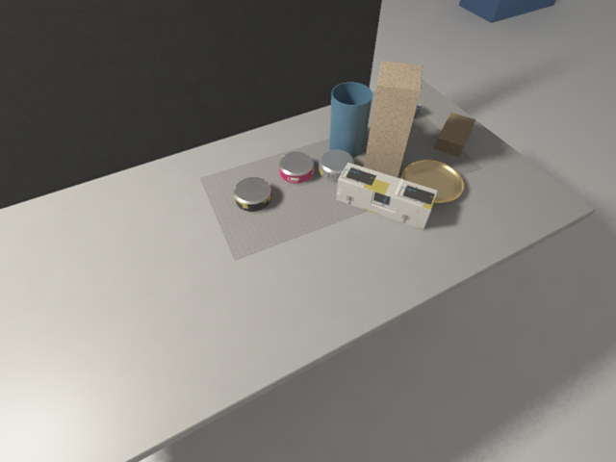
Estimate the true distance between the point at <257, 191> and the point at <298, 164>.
128 mm
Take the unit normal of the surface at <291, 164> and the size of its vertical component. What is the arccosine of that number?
0°
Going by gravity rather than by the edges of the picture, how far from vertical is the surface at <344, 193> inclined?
0°
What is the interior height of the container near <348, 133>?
150 mm
